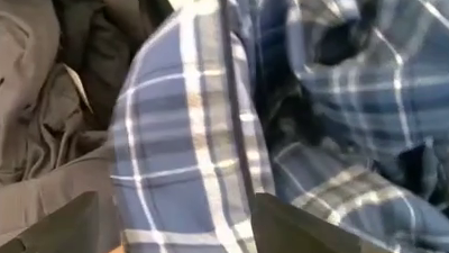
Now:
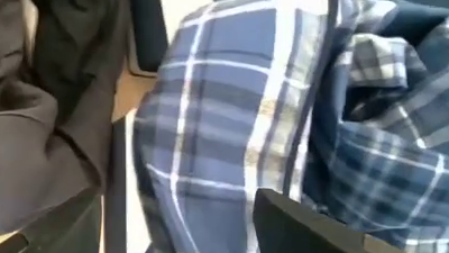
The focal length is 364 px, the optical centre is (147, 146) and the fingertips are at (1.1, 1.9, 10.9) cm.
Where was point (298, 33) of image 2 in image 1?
[198, 35]
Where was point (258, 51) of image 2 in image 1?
[173, 61]
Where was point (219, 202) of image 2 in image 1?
[179, 184]
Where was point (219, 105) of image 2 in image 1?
[153, 115]
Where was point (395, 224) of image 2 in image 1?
[401, 144]
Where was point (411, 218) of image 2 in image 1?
[407, 135]
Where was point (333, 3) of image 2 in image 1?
out of view
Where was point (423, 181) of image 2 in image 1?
[389, 100]
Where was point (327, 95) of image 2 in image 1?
[283, 55]
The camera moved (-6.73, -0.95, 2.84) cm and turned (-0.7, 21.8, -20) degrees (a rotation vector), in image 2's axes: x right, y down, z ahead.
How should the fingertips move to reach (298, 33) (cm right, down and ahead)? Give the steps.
In image 1: (198, 35)
Lens distortion: small
Corrected for the turn = (198, 35) rotated by (0.7, -21.8, 20) degrees = (97, 30)
Shift in x = 97 - 298 = -201 px
Pixels from centre = 97 - 147 = -50 px
Depth = (focal length × move right - pixels from centre × move ahead) / shift = (364 × (-6.73) - (-50) × 2.84) / (-201) = (-2449.72 - (-142)) / (-201) = -2307.72 / (-201) = 11.5 cm
Right of the camera = (x - centre x) × depth / focal length = (298 - 147) × 11.5 / 364 = 4.8 cm
Down from the camera = (y - centre y) × depth / focal length = (33 - 146) × 11.5 / 364 = -3.6 cm
Offset = (right, down, depth) - fingertips = (4.8, -3.6, 11.5) - (1.1, 1.9, 10.9) = (3.7, -5.5, 0.6) cm
Between the fingers? no
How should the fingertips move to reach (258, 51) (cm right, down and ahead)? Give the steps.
In image 1: (173, 61)
Lens distortion: small
Corrected for the turn = (173, 61) rotated by (0.7, -21.8, 20) degrees = (64, 43)
Shift in x = 64 - 258 = -194 px
Pixels from centre = 64 - 147 = -83 px
Depth = (focal length × move right - pixels from centre × move ahead) / shift = (364 × (-6.73) - (-83) × 2.84) / (-194) = (-2449.72 - (-235.72)) / (-194) = -2214 / (-194) = 11.4 cm
Right of the camera = (x - centre x) × depth / focal length = (258 - 147) × 11.4 / 364 = 3.5 cm
Down from the camera = (y - centre y) × depth / focal length = (51 - 146) × 11.4 / 364 = -3.0 cm
Offset = (right, down, depth) - fingertips = (3.5, -3.0, 11.4) - (1.1, 1.9, 10.9) = (2.4, -4.9, 0.5) cm
Between the fingers? no
